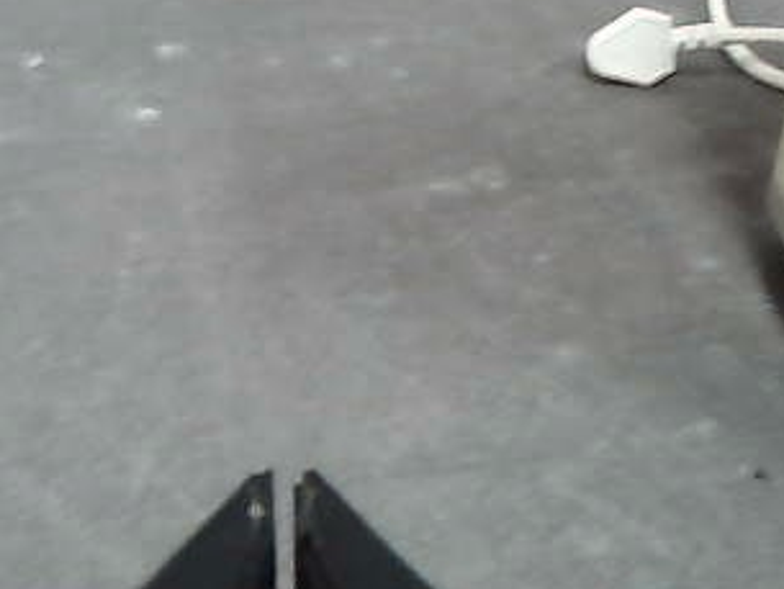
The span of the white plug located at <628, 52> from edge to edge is 39 millimeters.
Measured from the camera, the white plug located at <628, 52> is 523 millimeters away.
